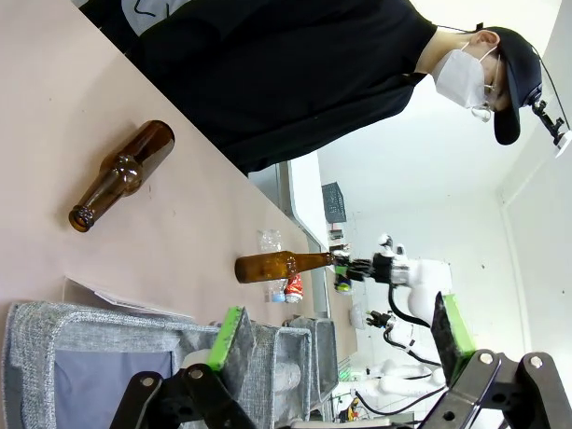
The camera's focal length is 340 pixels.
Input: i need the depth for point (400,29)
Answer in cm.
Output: Around 56 centimeters
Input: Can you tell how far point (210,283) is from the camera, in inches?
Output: Around 22 inches
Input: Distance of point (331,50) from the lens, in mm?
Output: Around 553 millimeters
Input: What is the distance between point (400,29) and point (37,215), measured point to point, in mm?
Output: Around 652 millimeters
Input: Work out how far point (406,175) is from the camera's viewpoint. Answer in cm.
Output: Around 325 centimeters
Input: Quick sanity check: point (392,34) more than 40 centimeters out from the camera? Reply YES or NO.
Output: YES
